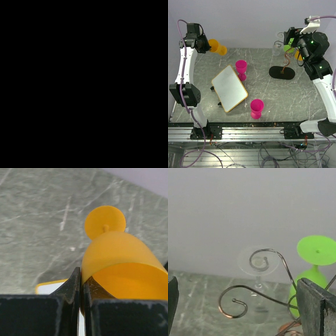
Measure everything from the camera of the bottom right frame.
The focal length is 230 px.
<question>Tell which is farther away: the spot at pixel <200, 278> or the spot at pixel <331, 188>.</question>
<answer>The spot at pixel <200, 278>.</answer>
<question>please estimate depth for the spot at pixel <226, 299>
A rough figure will do. Write numbers in words.</question>
<answer>Seventy-two centimetres.</answer>
<question>How far is the spot at pixel <247, 331> from me, looking through this camera? A rough figure will do. Write numbers in words.</question>
<answer>Sixty-four centimetres.</answer>
<question>What's the depth to the spot at pixel <275, 181>? A rough figure will do. Write numbers in words.</question>
<answer>Fifty-one centimetres.</answer>
<question>So how far away from us is the spot at pixel <245, 174> in this picture? A rough figure will do. Write numbers in words.</question>
<answer>Fifty-one centimetres.</answer>
<question>Where along the depth axis is the spot at pixel <255, 274>, counting from the camera? A rough figure will do. Write numbers in words.</question>
<answer>Thirty-six centimetres.</answer>
<question>Find the real distance, not the image one, between the spot at pixel <200, 278> and the spot at pixel <275, 181>. A rough figure will do. Write numbers in words.</question>
<answer>Forty-three centimetres.</answer>
